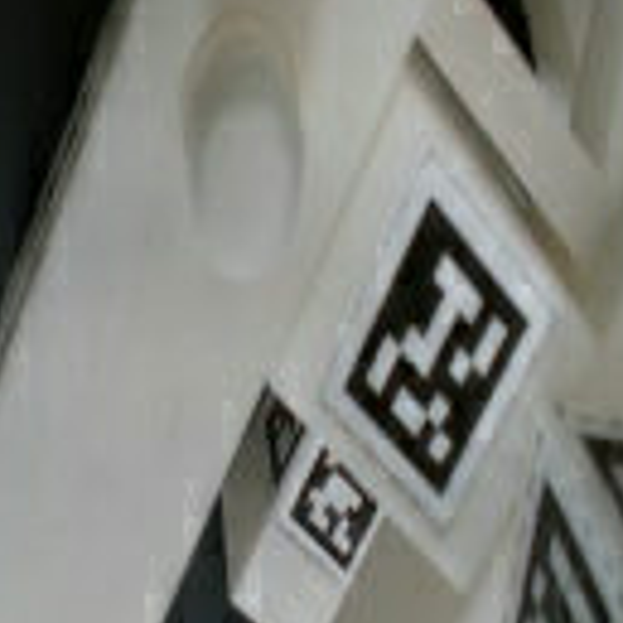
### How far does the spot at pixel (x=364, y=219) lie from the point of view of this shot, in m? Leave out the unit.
0.104

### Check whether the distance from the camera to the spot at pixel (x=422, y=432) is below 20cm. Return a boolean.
True

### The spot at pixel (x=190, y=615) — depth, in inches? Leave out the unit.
9.3

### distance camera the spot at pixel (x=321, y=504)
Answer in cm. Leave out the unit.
20.0

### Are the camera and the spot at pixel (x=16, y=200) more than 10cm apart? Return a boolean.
True

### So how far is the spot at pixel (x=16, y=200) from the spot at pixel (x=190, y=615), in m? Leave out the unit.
0.088

